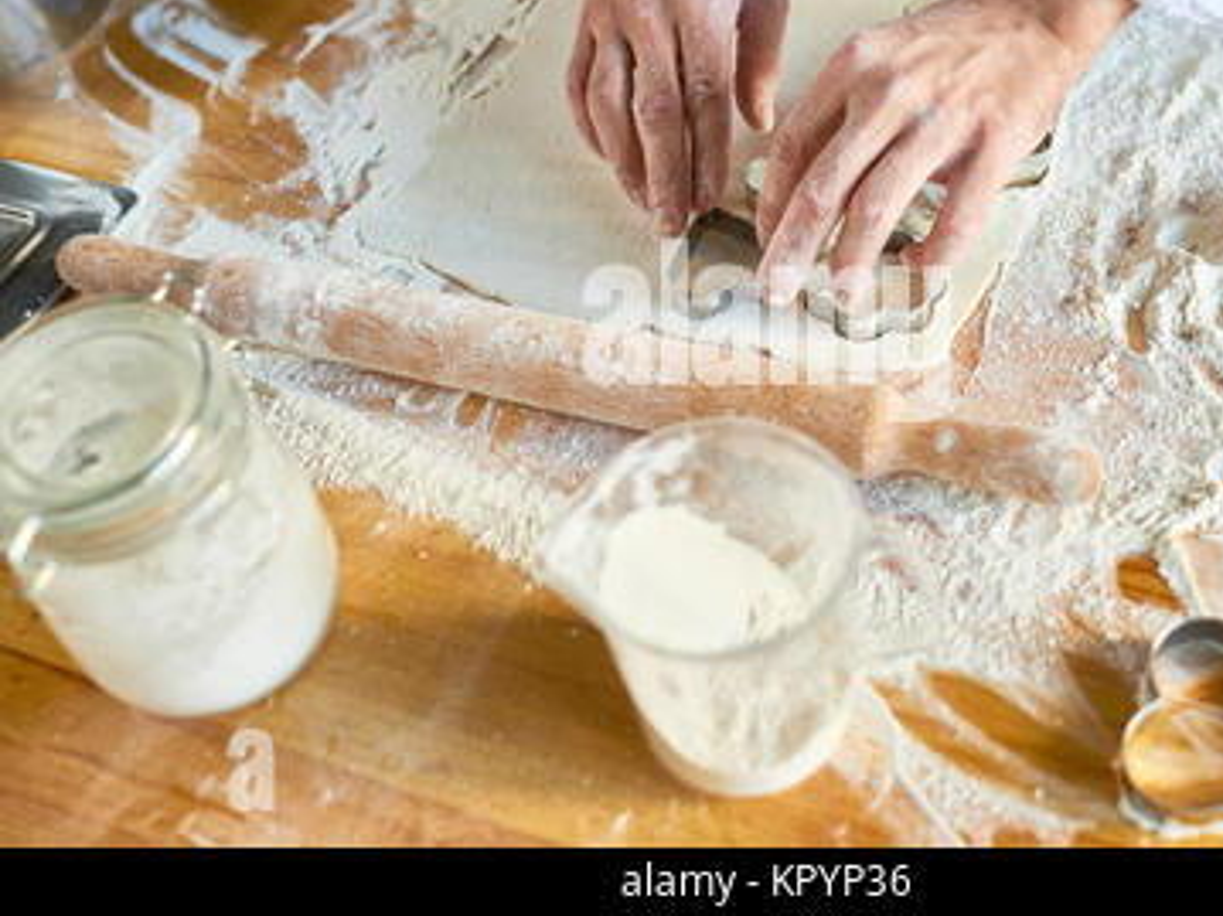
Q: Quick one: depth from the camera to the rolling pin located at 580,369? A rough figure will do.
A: It's roughly 67 cm from the lens.
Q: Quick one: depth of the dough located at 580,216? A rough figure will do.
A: It's roughly 77 cm from the lens.
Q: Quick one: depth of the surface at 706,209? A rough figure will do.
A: It's roughly 75 cm from the lens.
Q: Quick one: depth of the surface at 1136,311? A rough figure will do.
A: It's roughly 71 cm from the lens.
